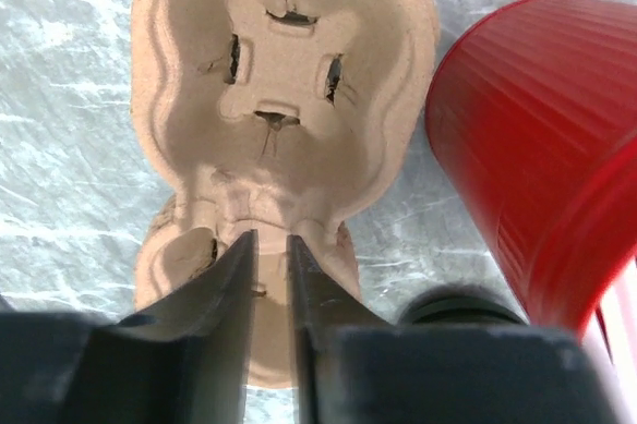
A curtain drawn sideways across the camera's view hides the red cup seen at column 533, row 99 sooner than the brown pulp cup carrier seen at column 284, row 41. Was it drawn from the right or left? right
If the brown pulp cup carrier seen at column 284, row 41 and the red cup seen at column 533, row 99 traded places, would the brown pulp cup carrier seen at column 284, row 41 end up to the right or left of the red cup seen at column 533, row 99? right
